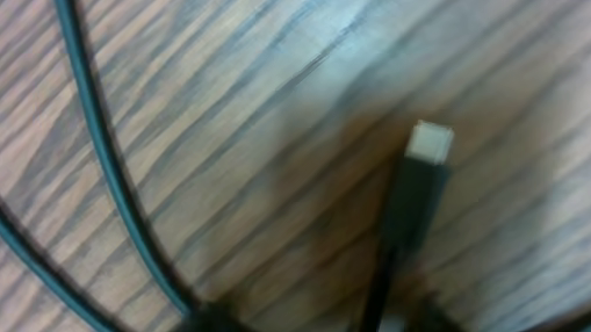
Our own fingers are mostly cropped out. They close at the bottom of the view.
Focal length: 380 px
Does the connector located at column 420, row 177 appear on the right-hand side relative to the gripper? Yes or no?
Yes
